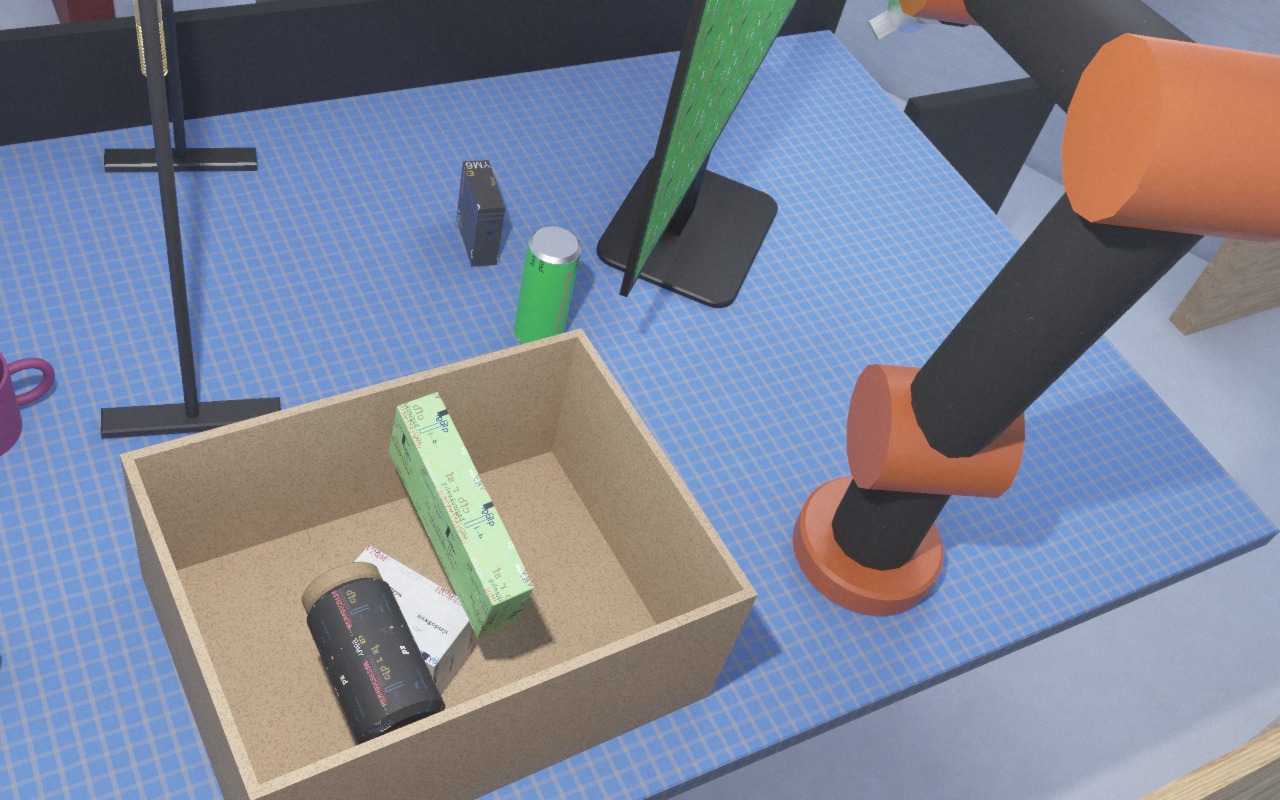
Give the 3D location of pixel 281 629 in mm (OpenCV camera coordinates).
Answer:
(-304, 195, 1092)

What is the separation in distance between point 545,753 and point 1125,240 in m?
0.586

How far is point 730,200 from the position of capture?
1.564m

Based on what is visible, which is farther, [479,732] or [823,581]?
[823,581]

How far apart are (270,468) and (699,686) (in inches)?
15.94

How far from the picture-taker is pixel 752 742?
3.646 ft

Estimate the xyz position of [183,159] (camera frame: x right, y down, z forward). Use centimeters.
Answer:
(-50.5, -26.6, 142.6)

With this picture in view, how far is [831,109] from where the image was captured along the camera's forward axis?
5.728 ft

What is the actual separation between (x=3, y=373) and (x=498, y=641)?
0.503 metres

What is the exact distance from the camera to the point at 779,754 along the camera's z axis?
2112 mm

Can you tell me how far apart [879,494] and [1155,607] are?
1.560 metres

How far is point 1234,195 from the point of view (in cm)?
73.3

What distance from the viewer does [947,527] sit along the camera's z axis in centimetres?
130.9

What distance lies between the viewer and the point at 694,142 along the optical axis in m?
1.237

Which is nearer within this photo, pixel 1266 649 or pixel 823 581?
pixel 823 581

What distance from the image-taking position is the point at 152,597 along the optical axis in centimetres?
106.7

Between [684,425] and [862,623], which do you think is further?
[684,425]
